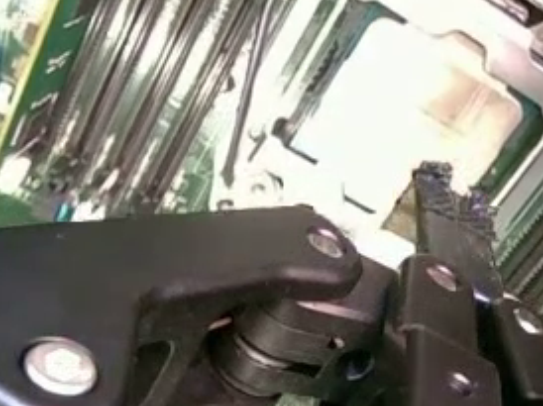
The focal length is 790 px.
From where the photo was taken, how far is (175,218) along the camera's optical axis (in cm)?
10.4

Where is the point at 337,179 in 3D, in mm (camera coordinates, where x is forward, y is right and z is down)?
(199, 17, -6)

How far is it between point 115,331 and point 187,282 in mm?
14

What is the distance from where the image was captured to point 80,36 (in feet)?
0.626

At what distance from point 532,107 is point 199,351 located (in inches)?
4.47

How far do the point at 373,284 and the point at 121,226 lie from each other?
4.2cm

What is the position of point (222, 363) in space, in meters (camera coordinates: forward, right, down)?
(0.109, -0.007, 0.022)

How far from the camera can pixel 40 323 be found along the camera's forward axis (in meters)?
0.077

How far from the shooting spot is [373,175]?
0.645ft

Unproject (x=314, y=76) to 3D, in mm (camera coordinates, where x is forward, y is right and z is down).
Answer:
(190, 11, -30)

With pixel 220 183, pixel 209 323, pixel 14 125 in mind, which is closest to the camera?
pixel 209 323

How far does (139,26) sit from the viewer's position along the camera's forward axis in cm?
19.3

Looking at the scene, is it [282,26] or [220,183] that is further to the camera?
[220,183]

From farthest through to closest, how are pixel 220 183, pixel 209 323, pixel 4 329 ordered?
pixel 220 183 → pixel 209 323 → pixel 4 329

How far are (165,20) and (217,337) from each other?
0.340 feet

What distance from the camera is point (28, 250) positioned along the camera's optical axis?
3.37 inches

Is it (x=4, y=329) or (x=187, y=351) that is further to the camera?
(x=187, y=351)

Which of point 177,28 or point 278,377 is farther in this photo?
point 177,28

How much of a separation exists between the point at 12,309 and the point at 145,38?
5.00 inches

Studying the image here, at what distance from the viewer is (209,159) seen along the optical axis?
0.208 metres

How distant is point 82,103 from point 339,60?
0.211ft

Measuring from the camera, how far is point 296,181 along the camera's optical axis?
20.1 cm

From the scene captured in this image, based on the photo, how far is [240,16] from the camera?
189mm
